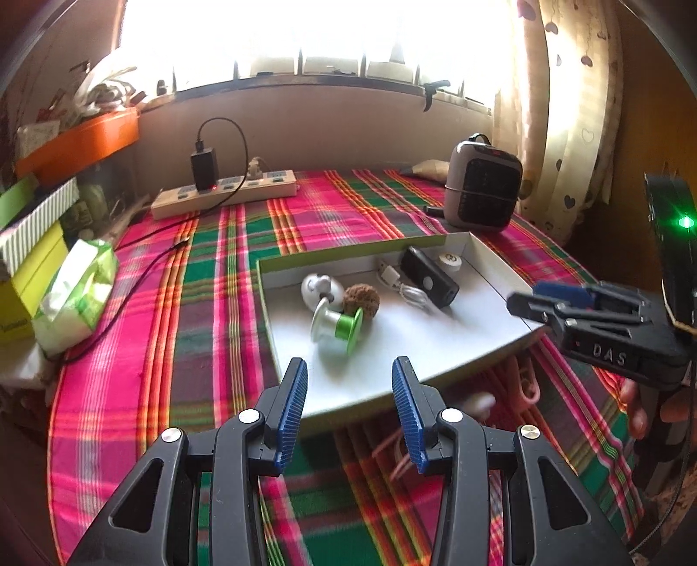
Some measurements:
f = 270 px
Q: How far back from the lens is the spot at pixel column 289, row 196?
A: The estimated depth of the spot at pixel column 289, row 196 from the camera is 41.0 cm.
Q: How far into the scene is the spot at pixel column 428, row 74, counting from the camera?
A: The camera sees the spot at pixel column 428, row 74 at a depth of 47.0 cm.
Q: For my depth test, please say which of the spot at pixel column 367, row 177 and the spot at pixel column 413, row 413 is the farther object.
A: Of the spot at pixel column 367, row 177 and the spot at pixel column 413, row 413, the one farther from the camera is the spot at pixel column 367, row 177.
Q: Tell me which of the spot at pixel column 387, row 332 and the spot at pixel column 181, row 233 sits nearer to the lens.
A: Comparing how far the spot at pixel column 387, row 332 and the spot at pixel column 181, row 233 are from the camera, the nearer is the spot at pixel column 387, row 332.
